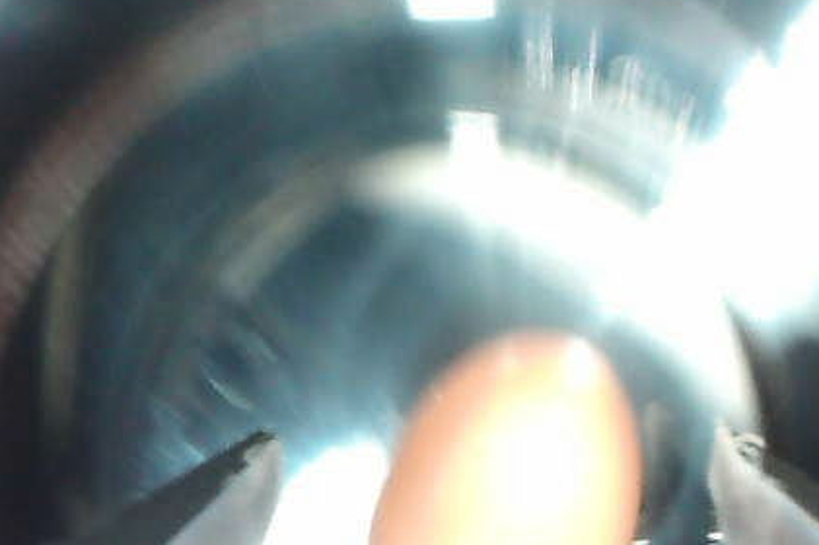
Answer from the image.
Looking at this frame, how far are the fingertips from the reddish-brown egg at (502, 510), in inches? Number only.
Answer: 1.3
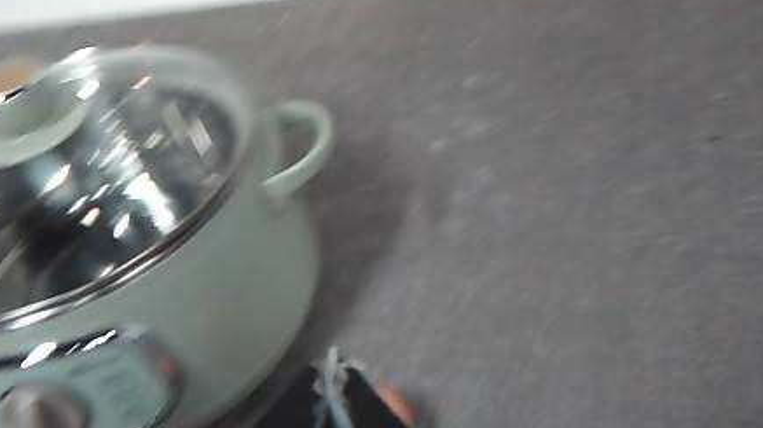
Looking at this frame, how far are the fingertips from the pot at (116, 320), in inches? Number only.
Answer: 9.7
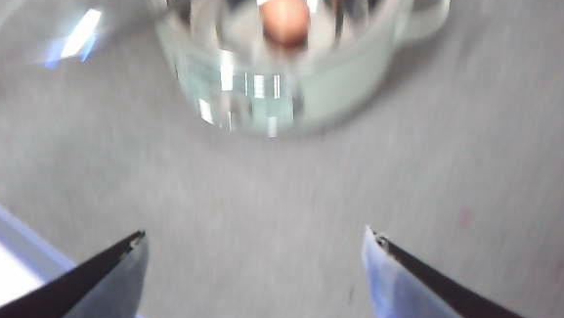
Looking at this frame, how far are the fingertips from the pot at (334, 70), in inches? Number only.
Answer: 9.8
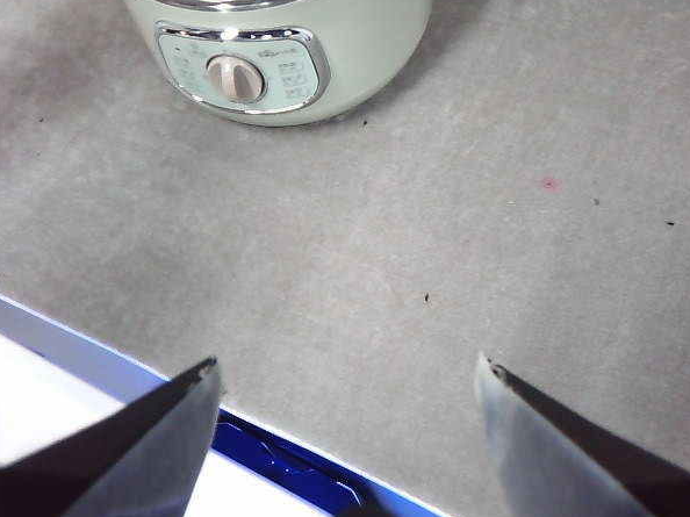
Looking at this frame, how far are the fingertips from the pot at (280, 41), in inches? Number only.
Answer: 10.8
